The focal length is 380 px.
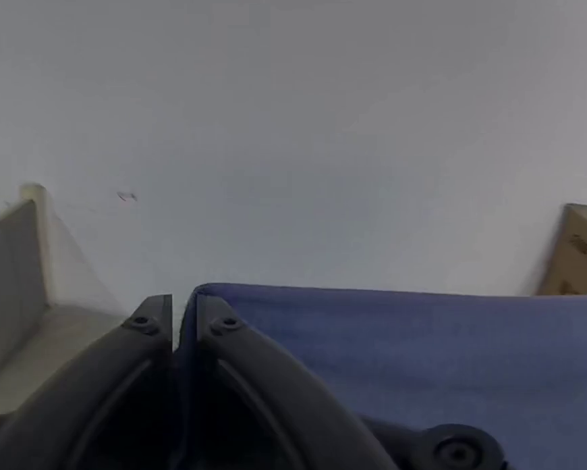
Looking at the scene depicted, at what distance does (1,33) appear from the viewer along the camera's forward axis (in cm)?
68.9

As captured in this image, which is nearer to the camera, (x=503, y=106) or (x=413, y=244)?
(x=503, y=106)

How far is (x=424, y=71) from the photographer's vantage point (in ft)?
2.675

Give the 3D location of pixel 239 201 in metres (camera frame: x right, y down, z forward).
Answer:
(-0.131, -0.081, 0.937)

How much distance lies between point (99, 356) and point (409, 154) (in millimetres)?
914

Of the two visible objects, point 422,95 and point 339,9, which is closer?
point 339,9

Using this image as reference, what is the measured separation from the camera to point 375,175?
924 mm

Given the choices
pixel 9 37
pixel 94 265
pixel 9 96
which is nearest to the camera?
pixel 9 37

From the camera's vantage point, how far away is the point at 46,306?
0.991 metres

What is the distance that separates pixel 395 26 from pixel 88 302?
113.8 cm

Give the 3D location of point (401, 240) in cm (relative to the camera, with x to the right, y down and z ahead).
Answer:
(28.2, 2.4, 100.5)

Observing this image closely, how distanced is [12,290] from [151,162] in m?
0.500

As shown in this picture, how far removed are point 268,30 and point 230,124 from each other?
235mm

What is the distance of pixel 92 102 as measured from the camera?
2.635 ft

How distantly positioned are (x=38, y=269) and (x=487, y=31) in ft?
4.350

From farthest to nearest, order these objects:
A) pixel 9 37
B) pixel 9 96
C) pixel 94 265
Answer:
pixel 94 265, pixel 9 96, pixel 9 37

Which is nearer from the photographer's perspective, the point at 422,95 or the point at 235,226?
the point at 422,95

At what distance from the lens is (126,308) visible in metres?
1.077

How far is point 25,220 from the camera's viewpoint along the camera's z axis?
833 mm

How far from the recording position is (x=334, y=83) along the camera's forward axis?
0.820m

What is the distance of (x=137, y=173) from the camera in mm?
894

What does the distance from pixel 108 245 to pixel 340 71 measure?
758 mm

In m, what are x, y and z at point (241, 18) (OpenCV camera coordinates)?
(-0.098, -0.469, 0.741)
